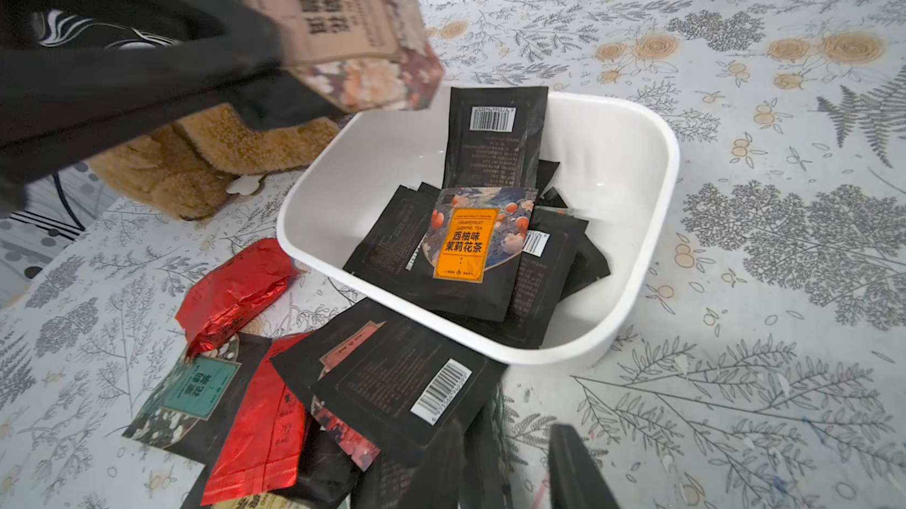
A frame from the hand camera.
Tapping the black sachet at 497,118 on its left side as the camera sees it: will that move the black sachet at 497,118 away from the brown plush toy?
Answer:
yes
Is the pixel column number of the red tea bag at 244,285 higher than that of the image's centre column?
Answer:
no
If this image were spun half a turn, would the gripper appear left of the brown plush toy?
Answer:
yes
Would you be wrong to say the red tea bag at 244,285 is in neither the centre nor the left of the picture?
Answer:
yes
